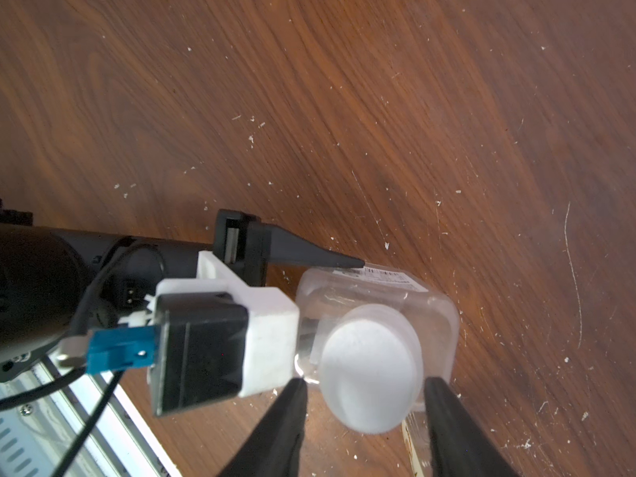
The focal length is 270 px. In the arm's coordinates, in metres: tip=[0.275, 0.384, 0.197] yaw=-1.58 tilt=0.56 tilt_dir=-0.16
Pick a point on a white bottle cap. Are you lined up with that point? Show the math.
White bottle cap: pixel (369, 406)
Going straight down, the gripper lands at: (355, 386)
Gap right in the image ≈ 0.005 m
Gap up in the image ≈ -0.007 m
Image right, in the arm's axes = (cos(yaw), sin(yaw)) = (cos(-1.58), sin(-1.58)) = (-0.009, -1.000)
Image up, in the arm's axes = (-sin(yaw), cos(yaw)) = (1.000, -0.009)
Move = gap right × image right + gap up × image up = 0.005 × (-0.009, -1.000) + (-0.007) × (1.000, -0.009) = (-0.007, -0.005) m
New position = tip + move = (0.275, 0.384) + (-0.007, -0.005) = (0.268, 0.379) m
Distance to move = √((-0.007)² + (-0.005)²) = 0.009 m
Lined up (within 0.02 m)? 0.009 < 0.02, so yes
